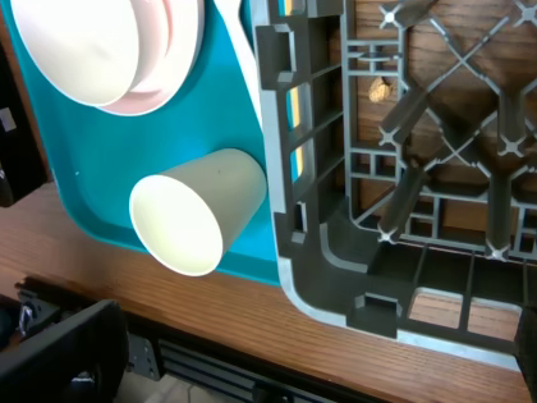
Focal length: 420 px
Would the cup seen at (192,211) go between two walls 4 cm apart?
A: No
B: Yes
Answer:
A
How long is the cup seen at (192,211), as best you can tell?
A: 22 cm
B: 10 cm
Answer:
B
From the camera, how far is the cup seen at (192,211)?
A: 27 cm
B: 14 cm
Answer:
A
